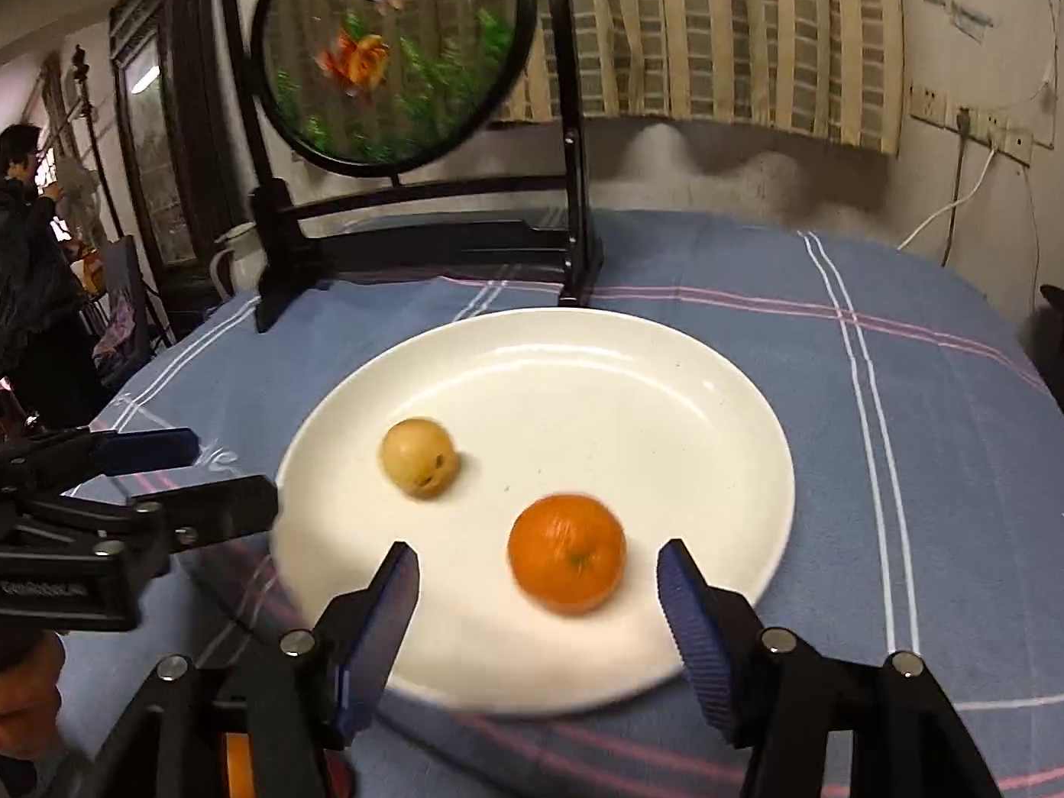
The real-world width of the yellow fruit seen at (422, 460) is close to 4.1 centimeters.
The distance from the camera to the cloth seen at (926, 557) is 16.5 centimeters.
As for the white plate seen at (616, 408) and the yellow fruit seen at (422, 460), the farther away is the white plate.
